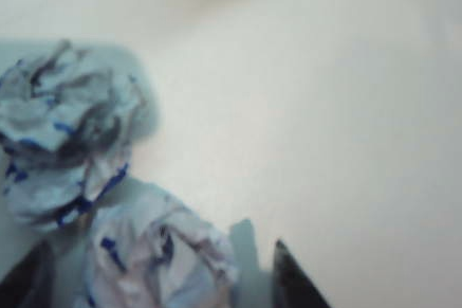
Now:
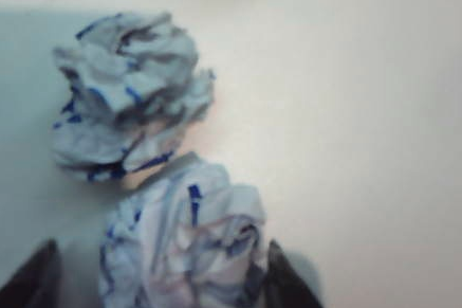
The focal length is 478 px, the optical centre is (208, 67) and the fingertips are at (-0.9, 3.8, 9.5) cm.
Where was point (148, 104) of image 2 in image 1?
[82, 130]
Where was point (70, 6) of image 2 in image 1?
[9, 36]
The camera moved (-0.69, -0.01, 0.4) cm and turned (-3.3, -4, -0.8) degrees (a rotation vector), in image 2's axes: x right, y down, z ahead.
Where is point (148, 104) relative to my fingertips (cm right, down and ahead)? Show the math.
In image 1: (82, 130)
Lens distortion: small
With the camera's turn undone = (82, 130) rotated by (3.3, 4, 0.8) degrees = (117, 100)
Shift in x = 117 - 148 = -31 px
Pixels from centre = 117 - 208 = -91 px
Depth = (focal length * move right - pixels from centre * move ahead) / shift = (478 * (-0.69) - (-91) * 0.4) / (-31) = (-329.82 - (-36.4)) / (-31) = -293.42 / (-31) = 9.5 cm
Right of the camera = (x - centre x) * depth / focal length = (148 - 208) * 9.5 / 478 = -1.2 cm
Down from the camera = (y - centre y) * depth / focal length = (104 - 67) * 9.5 / 478 = 0.7 cm
From the fingertips = (right, down, depth) - fingertips = (-1.2, 0.7, 9.5) - (-0.9, 3.8, 9.5) = (-0.3, -3.1, 0.0) cm
Is that point where the fingertips would close? no
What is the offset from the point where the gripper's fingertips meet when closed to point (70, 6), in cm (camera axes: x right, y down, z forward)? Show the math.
In image 1: (9, 36)
Lens distortion: small
With the camera's turn undone = (9, 36) rotated by (3.3, 4, 0.8) degrees = (47, 7)
Shift in x = 47 - 70 = -23 px
Pixels from centre = 47 - 208 = -161 px
Depth = (focal length * move right - pixels from centre * move ahead) / shift = (478 * (-0.69) - (-161) * 0.4) / (-23) = (-329.82 - (-64.4)) / (-23) = -265.42 / (-23) = 11.5 cm
Right of the camera = (x - centre x) * depth / focal length = (70 - 208) * 11.5 / 478 = -3.3 cm
Down from the camera = (y - centre y) * depth / focal length = (6 - 67) * 11.5 / 478 = -1.5 cm
From the fingertips = (right, down, depth) - fingertips = (-3.3, -1.5, 11.5) - (-0.9, 3.8, 9.5) = (-2.4, -5.3, 2.0) cm
Is that point where the fingertips would close? no
